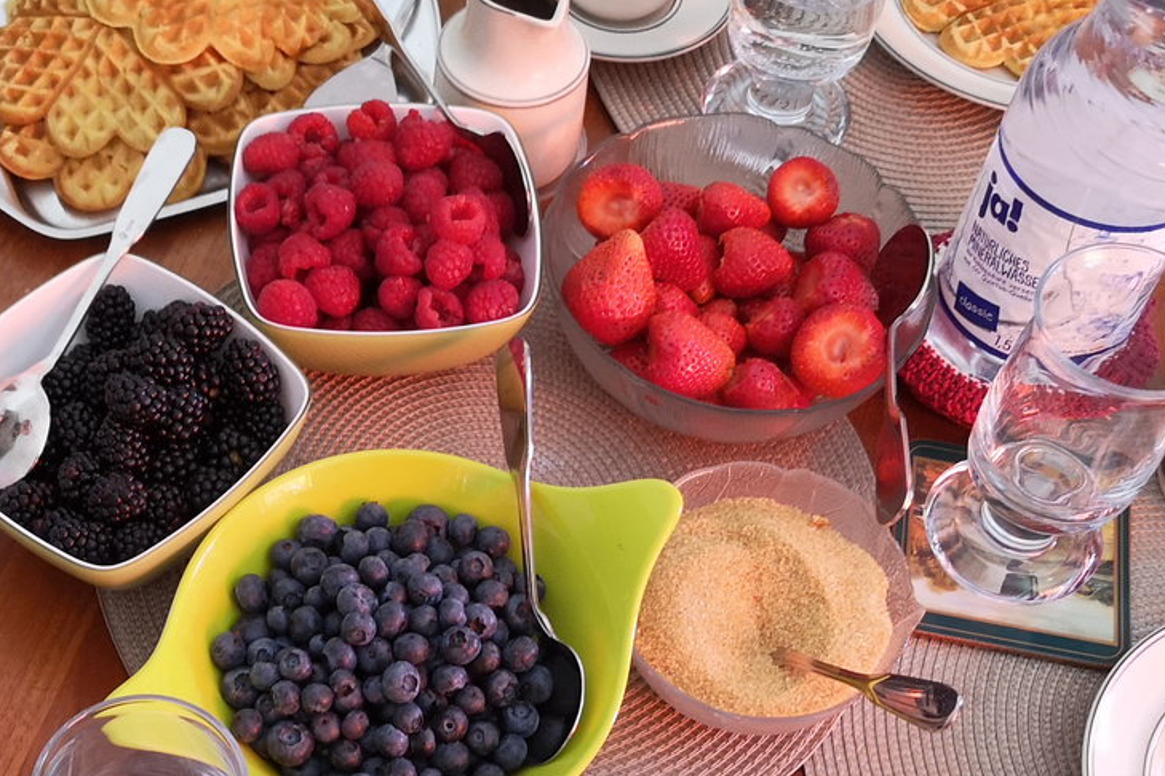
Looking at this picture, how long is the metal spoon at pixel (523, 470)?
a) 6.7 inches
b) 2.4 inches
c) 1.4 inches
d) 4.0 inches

a

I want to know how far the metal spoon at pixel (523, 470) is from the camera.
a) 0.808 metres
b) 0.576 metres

a

